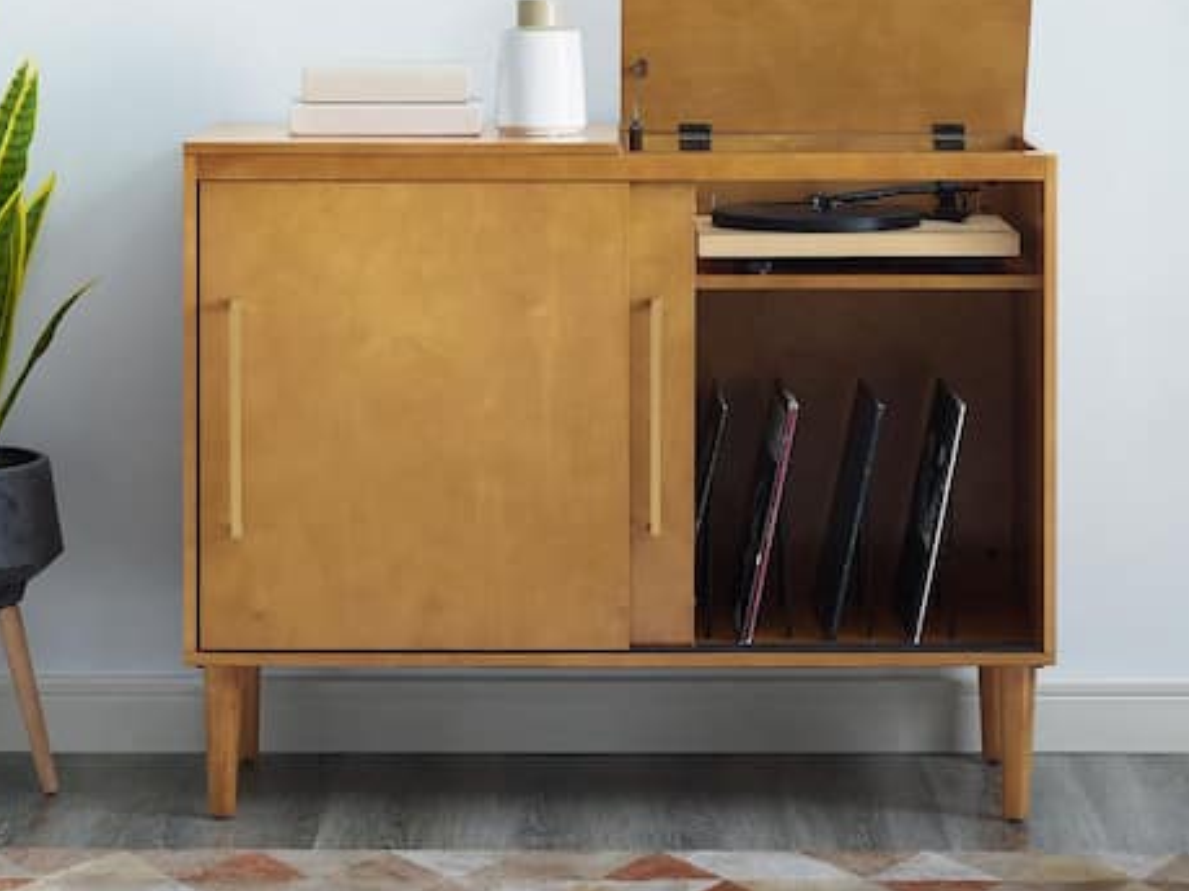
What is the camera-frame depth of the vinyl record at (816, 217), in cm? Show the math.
Edges: (710, 217), (921, 217)
Real size across the view ≈ 27.9 cm
Size in the image = 921 − 710 = 211 px
Focal length ≈ 2320 px
Distance = focal length × real size ÷ size in the image = 2320 × 27.9 ÷ 211 = 306.8 cm
